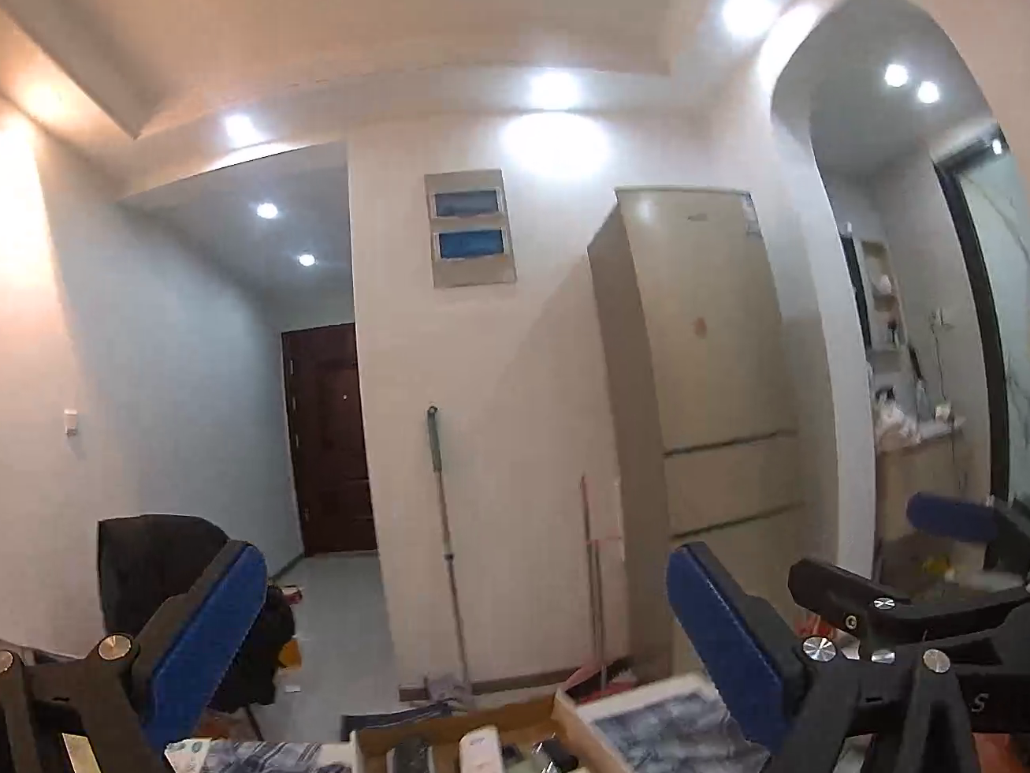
- After flipping this image so left swaps with right, is the narrow hallway on the left or right?
- Right.
- If this image were split down the middle into two tiles, which tile would lack the narrow hallway, left or right?
- Right.
